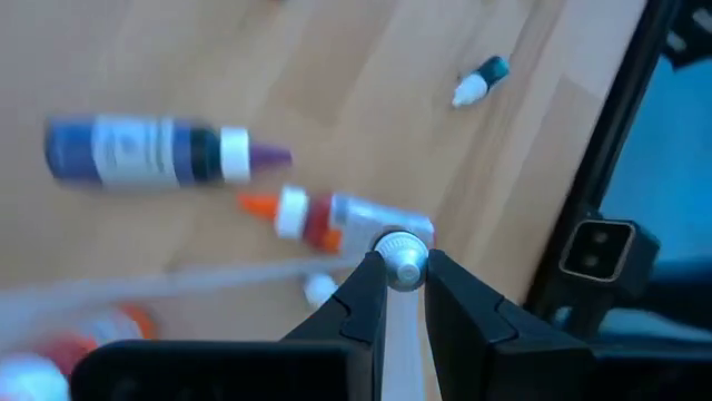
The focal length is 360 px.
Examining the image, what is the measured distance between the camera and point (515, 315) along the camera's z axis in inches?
2.58

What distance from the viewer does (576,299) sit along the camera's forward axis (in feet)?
0.82

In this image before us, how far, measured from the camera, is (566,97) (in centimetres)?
28.9

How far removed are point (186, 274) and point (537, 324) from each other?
207mm

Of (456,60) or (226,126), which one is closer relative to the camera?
(226,126)

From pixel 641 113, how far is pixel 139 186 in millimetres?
384

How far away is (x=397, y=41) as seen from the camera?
0.26m

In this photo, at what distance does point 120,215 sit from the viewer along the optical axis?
0.691 feet

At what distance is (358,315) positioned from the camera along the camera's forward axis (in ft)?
0.22

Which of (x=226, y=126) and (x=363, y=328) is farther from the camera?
(x=226, y=126)

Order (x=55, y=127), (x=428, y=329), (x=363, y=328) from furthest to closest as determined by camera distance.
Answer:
(x=55, y=127) > (x=428, y=329) > (x=363, y=328)

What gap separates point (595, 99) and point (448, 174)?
151mm

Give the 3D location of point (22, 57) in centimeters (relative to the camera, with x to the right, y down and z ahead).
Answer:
(-19.1, -8.3, 20.3)

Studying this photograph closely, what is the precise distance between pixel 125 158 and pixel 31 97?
3.11 inches

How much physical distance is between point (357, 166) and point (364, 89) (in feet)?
0.18

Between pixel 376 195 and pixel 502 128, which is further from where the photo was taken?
pixel 502 128

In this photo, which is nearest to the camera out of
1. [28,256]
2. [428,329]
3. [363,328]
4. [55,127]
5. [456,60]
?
[363,328]

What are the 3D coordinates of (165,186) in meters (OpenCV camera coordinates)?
(-0.108, -0.010, 0.199)

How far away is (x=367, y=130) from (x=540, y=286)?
176 mm

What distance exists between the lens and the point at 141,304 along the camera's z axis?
8.29 inches

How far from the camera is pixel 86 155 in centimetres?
17.9

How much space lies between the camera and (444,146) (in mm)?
261

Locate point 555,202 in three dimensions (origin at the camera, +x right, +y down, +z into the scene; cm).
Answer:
(15.5, -0.2, 28.3)
